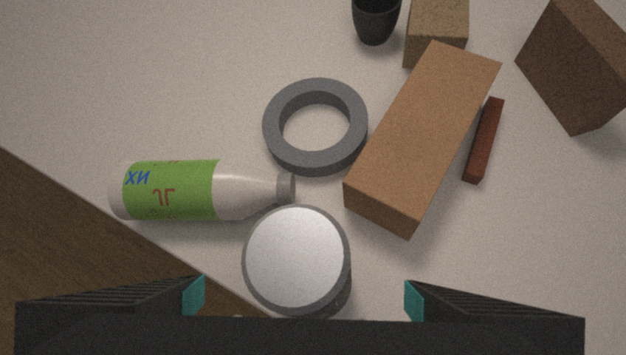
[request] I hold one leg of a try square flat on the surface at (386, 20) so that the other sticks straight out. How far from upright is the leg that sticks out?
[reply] 87 degrees
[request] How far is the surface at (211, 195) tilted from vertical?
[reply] 57 degrees
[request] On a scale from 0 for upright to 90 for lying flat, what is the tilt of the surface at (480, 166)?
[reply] 90 degrees
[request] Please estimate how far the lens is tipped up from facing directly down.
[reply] 25 degrees
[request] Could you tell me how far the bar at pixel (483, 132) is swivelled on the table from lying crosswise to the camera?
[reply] 66 degrees
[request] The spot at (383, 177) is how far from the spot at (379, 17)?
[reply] 0.200 m
